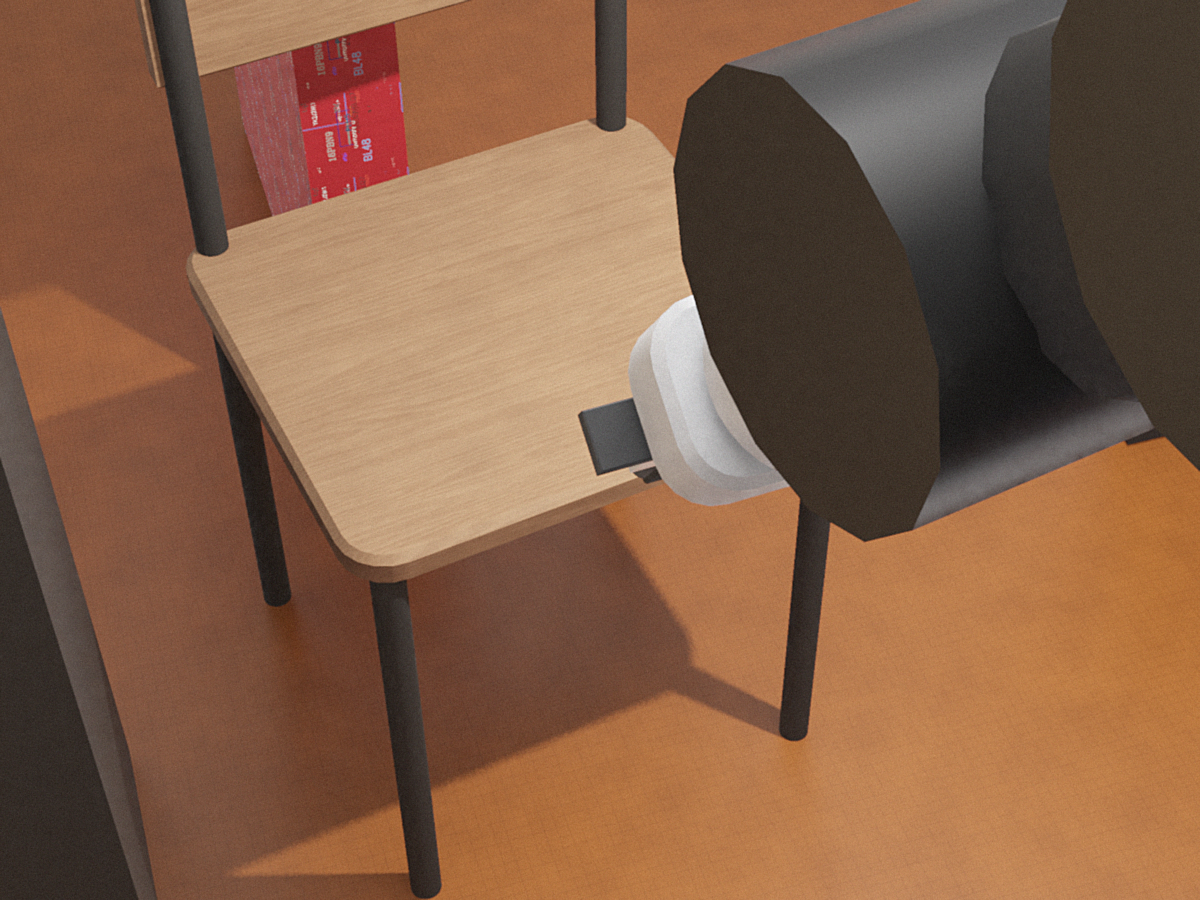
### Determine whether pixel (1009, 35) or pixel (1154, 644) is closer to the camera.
Pixel (1009, 35) is closer.

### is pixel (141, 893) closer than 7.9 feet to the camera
yes

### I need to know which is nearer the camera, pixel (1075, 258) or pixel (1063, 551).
Pixel (1075, 258) is the nearer one.

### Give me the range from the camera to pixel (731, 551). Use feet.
It's about 6.9 feet away.

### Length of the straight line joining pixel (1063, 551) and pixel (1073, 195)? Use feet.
~6.1 feet

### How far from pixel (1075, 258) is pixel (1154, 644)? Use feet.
Around 5.8 feet.

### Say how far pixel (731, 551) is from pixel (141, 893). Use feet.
They're about 2.4 feet apart.

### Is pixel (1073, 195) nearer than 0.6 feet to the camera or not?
no

